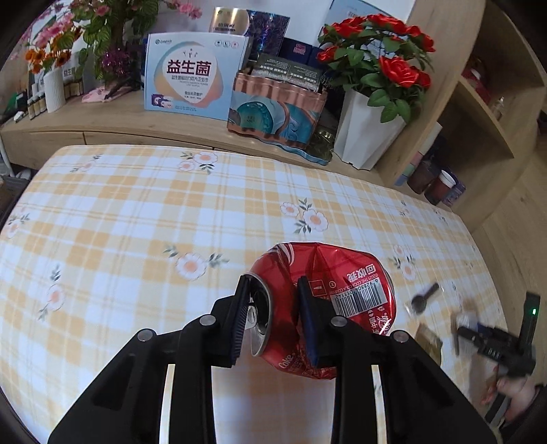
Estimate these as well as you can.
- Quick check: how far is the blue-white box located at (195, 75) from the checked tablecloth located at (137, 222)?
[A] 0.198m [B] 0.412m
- [B]
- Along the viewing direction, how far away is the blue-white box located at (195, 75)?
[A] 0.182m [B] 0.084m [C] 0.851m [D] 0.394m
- [D]
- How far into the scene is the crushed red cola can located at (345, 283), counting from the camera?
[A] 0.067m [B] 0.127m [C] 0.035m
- [B]
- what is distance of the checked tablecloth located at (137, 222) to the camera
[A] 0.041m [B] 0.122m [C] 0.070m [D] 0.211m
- [D]
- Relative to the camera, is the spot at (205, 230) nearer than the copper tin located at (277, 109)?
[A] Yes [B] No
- [A]
